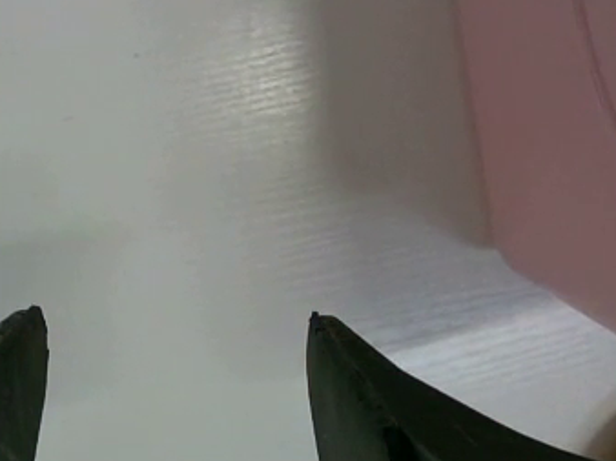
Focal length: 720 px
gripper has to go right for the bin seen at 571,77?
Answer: Yep
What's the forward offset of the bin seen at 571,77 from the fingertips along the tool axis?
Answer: Something like 8.3 cm.
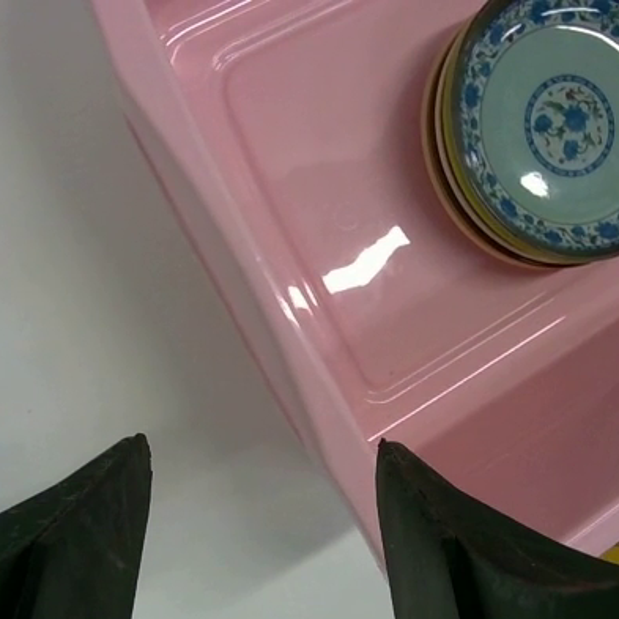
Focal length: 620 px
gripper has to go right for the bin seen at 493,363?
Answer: Yep
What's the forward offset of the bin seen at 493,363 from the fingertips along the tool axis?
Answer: Something like 15.6 cm.
